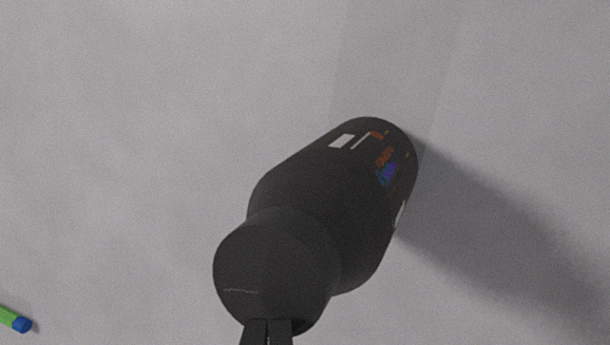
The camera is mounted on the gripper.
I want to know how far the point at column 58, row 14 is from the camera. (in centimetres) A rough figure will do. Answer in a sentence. The point at column 58, row 14 sits 25 centimeters from the camera.
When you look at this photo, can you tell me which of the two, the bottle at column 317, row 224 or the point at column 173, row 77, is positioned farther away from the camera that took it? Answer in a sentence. In terms of distance to the camera, between the bottle at column 317, row 224 and the point at column 173, row 77 the larger belongs to the point at column 173, row 77.
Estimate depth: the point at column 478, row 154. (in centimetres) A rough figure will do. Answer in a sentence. As far as I can tell, the point at column 478, row 154 is 20 centimeters from the camera.
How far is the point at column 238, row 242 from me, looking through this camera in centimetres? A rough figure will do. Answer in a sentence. The point at column 238, row 242 has a depth from the camera of 11 centimeters.
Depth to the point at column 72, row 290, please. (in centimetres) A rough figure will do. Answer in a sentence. The picture puts the point at column 72, row 290 at a depth of 31 centimeters.
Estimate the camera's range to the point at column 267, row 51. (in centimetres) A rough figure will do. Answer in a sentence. Relative to the camera, the point at column 267, row 51 sits at a depth of 22 centimeters.
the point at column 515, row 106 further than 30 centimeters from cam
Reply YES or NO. NO
